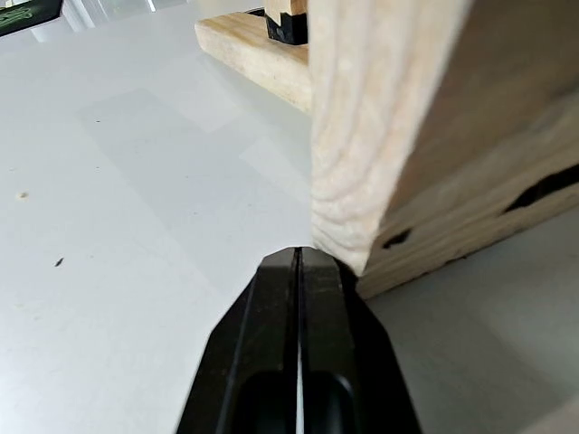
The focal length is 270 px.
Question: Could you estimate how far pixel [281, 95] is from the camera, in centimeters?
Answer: 16.8 centimeters.

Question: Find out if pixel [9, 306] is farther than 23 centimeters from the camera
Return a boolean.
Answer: False

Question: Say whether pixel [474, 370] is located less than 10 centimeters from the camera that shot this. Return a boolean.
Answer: True

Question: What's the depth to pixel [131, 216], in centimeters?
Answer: 12.0 centimeters.

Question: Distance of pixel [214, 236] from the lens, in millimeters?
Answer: 110 millimeters.

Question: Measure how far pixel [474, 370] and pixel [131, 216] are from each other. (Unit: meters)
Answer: 0.136 meters.

